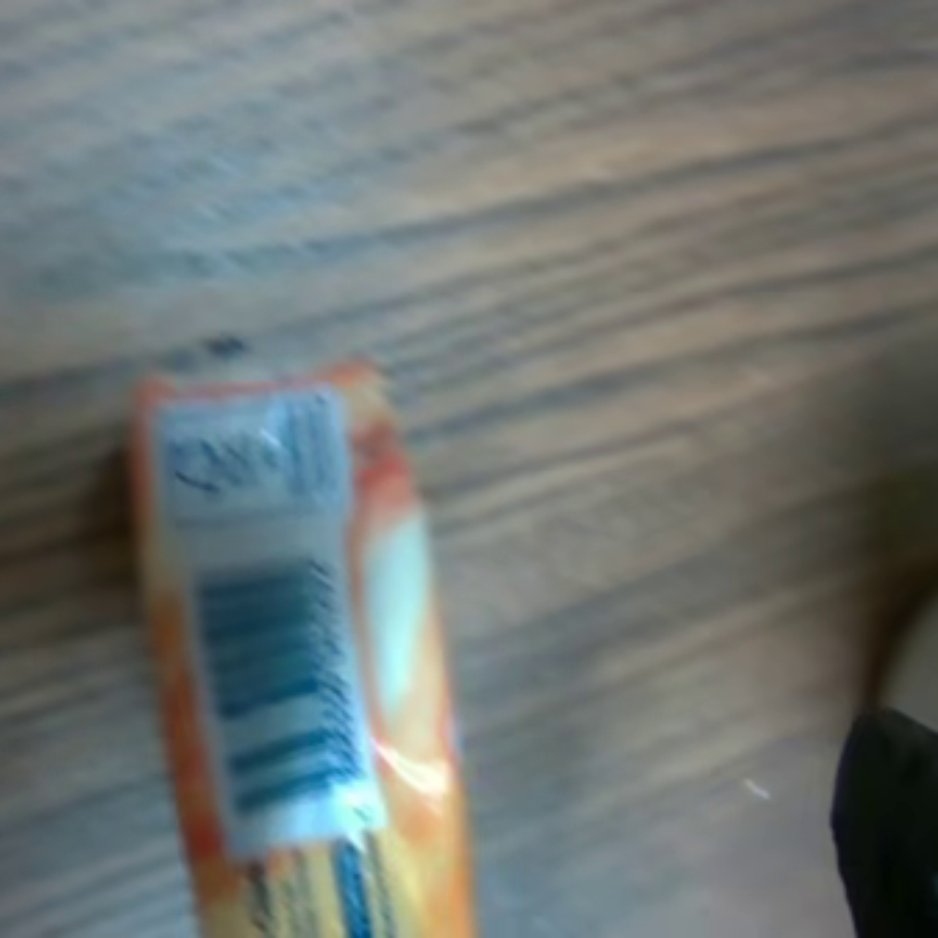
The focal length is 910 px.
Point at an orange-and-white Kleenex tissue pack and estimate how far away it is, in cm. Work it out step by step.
Location: (282, 524)
Edges: (160, 677), (442, 640)
Span in the image = √((442 − 160)² + (677 − 640)²) = 284 px
Real span ≈ 2.7 cm
Depth = focal length × real span / span in the image = 910 × 2.7 / 284 = 8.7 cm
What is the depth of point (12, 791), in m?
0.130
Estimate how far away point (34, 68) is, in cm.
12.8
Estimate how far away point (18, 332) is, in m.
0.129
